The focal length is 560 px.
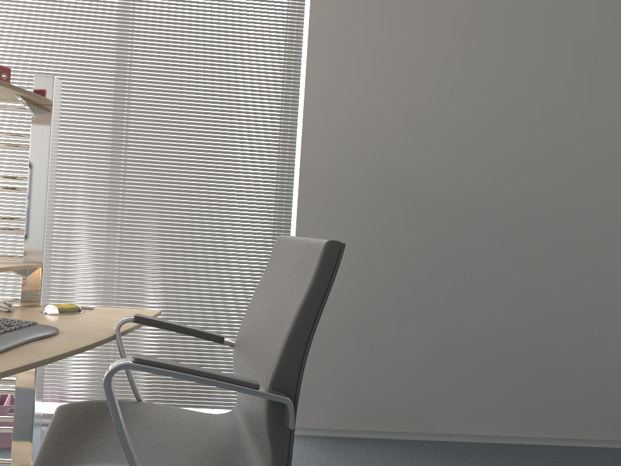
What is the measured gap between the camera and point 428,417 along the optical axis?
299cm

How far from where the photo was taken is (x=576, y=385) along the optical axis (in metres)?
3.04

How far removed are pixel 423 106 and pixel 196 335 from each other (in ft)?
6.17

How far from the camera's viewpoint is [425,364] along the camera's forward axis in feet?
9.81

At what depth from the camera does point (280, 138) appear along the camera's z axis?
118 inches

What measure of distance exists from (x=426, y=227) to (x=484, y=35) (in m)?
1.07

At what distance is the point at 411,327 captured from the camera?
118 inches

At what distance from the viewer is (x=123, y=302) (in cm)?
296

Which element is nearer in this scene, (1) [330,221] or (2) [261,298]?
(2) [261,298]

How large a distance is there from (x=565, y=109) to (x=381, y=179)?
42.4 inches

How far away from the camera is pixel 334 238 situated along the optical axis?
9.71 feet

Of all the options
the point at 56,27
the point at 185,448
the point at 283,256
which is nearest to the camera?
the point at 185,448

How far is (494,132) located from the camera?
3.01m

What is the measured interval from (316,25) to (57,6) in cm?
135

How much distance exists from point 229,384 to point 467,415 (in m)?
2.19

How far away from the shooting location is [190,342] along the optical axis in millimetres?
2984

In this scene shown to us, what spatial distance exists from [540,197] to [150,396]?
2.35 meters

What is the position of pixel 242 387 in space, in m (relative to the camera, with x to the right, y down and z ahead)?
(-0.14, 0.33, 1.19)

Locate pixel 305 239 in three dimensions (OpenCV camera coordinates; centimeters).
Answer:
(-1, 2, 146)

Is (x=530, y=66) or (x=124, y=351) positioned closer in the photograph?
(x=124, y=351)

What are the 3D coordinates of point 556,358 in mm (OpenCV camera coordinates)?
(1334, 682, 3033)

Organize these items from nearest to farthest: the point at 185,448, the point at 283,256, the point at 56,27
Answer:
the point at 185,448
the point at 283,256
the point at 56,27

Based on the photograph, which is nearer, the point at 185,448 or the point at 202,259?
the point at 185,448
